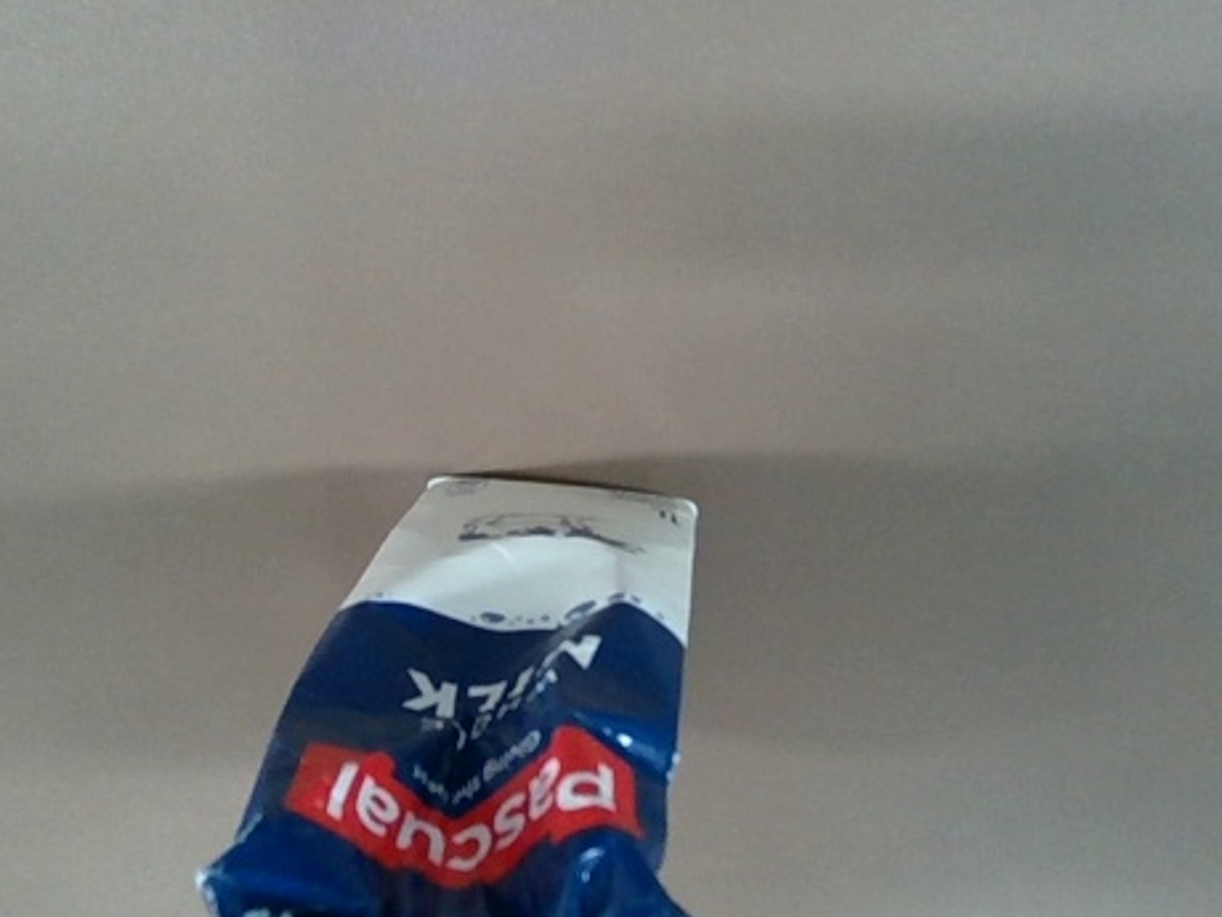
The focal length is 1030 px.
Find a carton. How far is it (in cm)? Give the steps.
Position in the image: (487, 756)
Edge pixels: (240, 827), (668, 827)
Apparent size = 668 - 240 = 428 px
Actual size ≈ 5.0 cm
Distance = focal length * actual size / apparent size = 1030 * 5.0 / 428 = 12.0 cm
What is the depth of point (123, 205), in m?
0.252
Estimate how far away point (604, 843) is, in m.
0.114
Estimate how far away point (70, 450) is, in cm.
28.2
